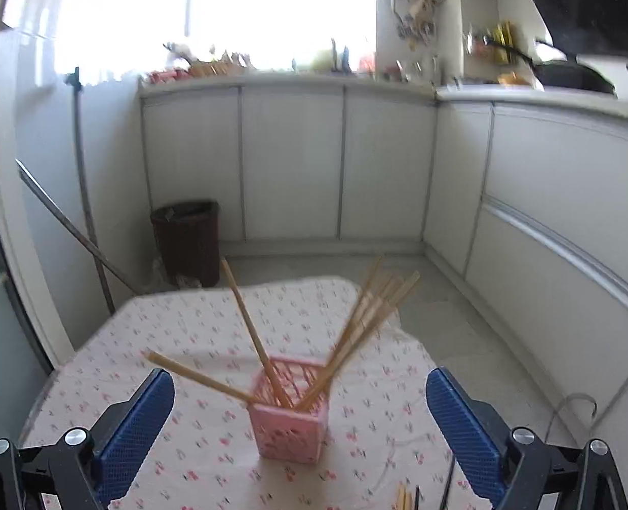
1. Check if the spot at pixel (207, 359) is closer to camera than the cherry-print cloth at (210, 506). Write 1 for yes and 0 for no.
0
